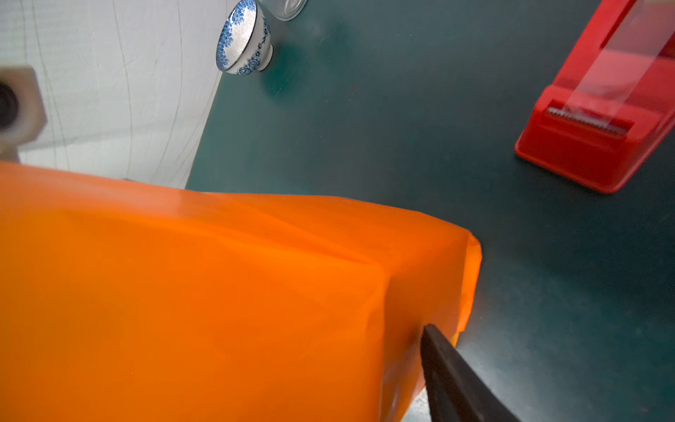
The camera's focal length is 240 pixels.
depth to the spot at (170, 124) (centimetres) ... 53.2
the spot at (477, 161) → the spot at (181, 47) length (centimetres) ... 62.4
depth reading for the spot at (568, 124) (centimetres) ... 12.0
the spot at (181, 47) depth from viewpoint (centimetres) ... 50.6
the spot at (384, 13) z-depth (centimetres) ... 28.5
